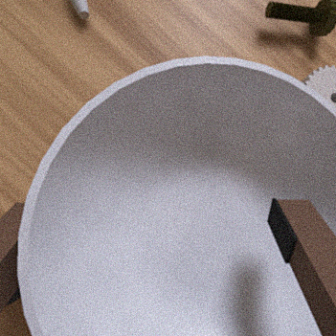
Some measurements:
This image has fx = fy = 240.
The along-axis distance from the fingertips to the bowl at pixel (x=189, y=220) works out to 1.1 cm.
For the fingers to line up with the bowl at pixel (x=189, y=220), the hand should shift 1.1 cm right.
